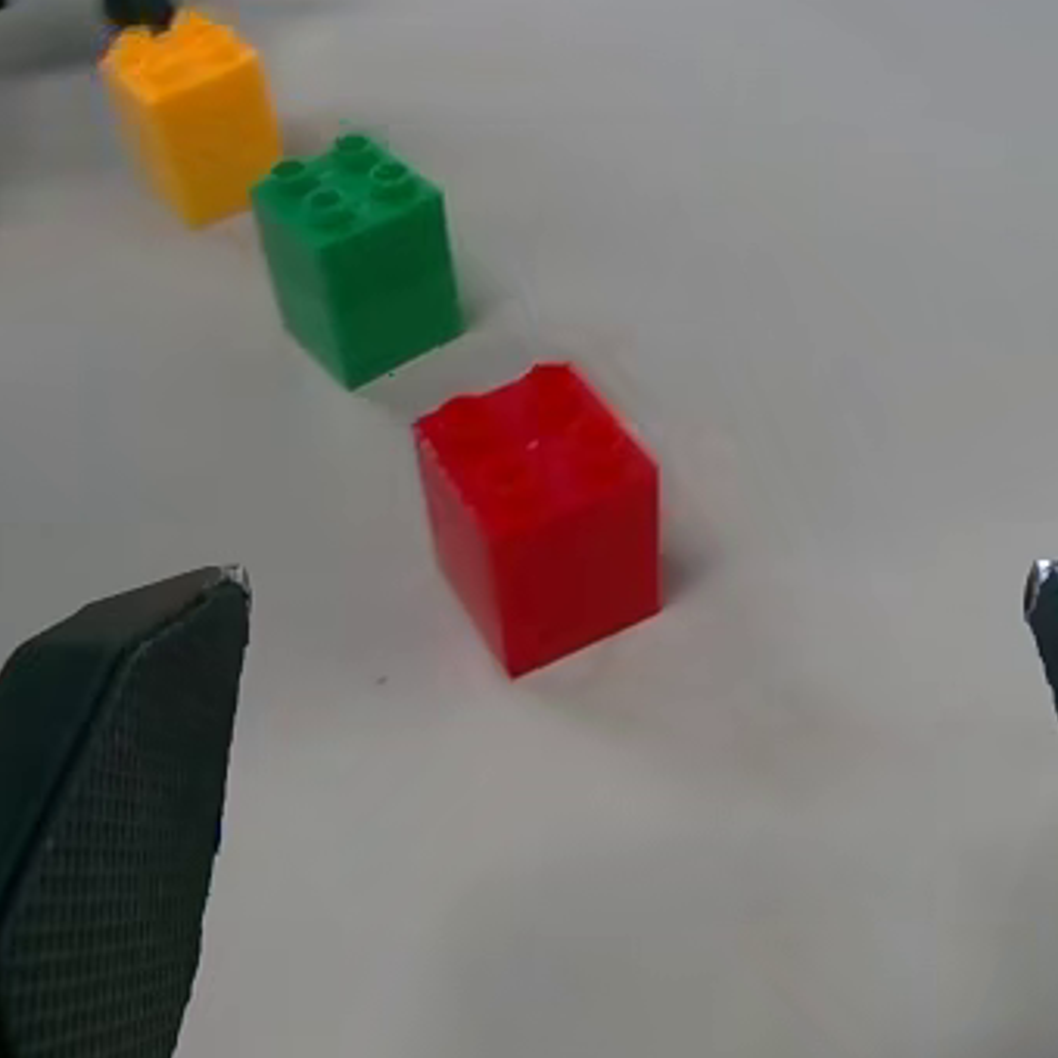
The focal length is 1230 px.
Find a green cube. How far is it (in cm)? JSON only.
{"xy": [356, 225], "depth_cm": 23.8}
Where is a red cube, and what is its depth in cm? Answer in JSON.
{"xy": [533, 474], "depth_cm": 18.5}
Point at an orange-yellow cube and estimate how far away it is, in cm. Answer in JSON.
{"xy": [188, 85], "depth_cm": 28.5}
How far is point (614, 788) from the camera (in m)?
0.187
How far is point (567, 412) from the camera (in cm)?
19.3
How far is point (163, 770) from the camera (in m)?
0.079
